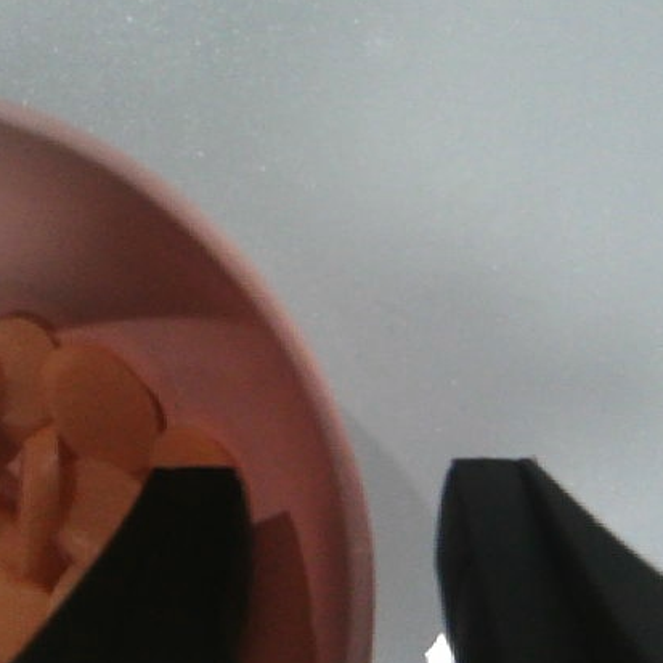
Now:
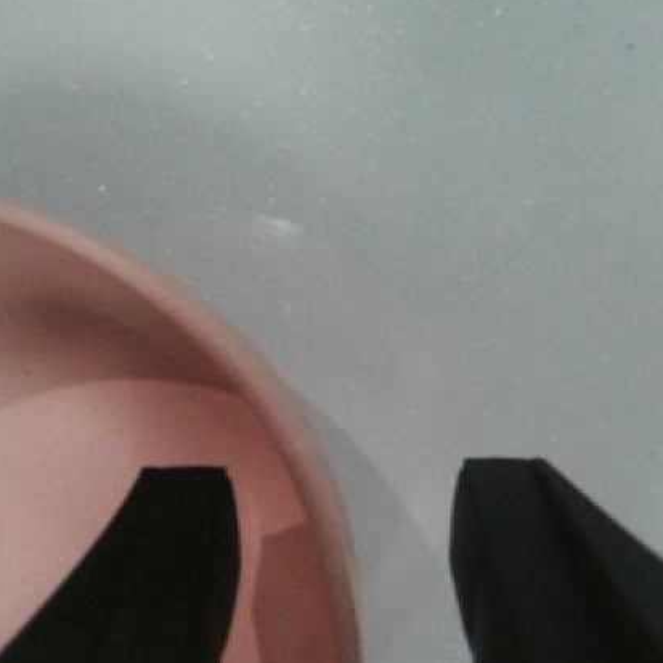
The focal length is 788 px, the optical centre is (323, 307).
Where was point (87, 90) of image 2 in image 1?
out of view
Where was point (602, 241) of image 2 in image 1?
[308, 125]
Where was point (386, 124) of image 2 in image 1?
[92, 59]
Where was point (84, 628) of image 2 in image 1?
on the gripper
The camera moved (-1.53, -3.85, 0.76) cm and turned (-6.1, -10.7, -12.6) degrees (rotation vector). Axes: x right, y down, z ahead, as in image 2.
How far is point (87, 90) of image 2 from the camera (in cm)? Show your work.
Match in image 1: out of view, so can't triangulate
Estimated depth ≈ 16.9 cm
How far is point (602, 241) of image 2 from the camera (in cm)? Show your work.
Match in image 1: (308, 125)
Lens distortion: small
Corrected for the turn = (308, 125) rotated by (6.1, 10.7, 12.6) degrees = (509, 48)
Parallax in y = 48 - 241 = -193 px
Pixels from centre = 48 - 307 = -259 px
Depth = (focal length * move down - pixels from centre * move ahead) / parallax = (788 * (-3.85) - (-259) * 0.76) / (-193) = (-3033.8 - (-196.84)) / (-193) = -2836.96 / (-193) = 14.7 cm
